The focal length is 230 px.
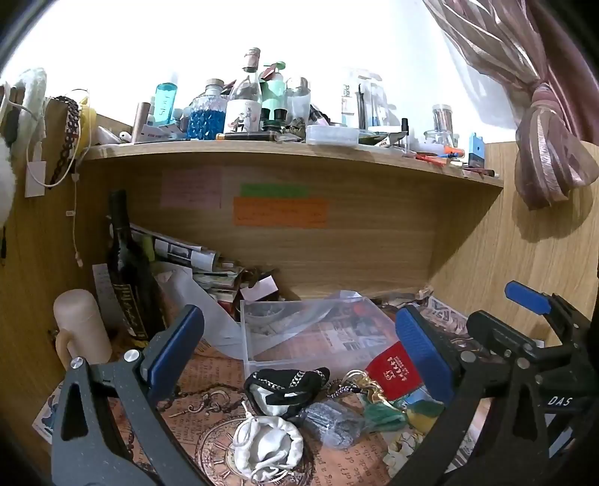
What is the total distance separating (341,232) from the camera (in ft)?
1.719

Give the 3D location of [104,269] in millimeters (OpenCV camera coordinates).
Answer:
(-335, 48, 287)

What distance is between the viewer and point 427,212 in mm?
536

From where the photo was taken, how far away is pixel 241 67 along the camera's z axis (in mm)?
270

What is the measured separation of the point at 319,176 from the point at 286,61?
0.306 metres

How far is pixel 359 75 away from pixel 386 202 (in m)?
0.307

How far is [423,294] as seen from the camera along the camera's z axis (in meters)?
0.564

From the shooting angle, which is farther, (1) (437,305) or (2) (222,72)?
(1) (437,305)

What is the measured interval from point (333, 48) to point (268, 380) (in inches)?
27.12

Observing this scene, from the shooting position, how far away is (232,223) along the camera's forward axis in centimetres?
48.8

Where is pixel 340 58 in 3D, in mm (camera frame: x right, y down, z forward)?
(105, -462, 436)

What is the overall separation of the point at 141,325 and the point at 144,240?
14.1cm

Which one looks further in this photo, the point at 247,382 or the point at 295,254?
the point at 295,254

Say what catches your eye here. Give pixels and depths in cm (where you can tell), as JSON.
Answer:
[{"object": "white drawstring pouch", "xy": [268, 446]}, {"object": "clear box", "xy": [318, 332]}, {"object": "black pouch", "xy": [286, 385], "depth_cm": 20.7}]

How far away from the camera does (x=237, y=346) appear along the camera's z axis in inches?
14.63

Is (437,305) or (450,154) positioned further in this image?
(437,305)

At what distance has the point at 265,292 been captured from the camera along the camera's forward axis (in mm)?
453

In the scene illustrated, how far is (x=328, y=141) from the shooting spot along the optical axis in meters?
0.253
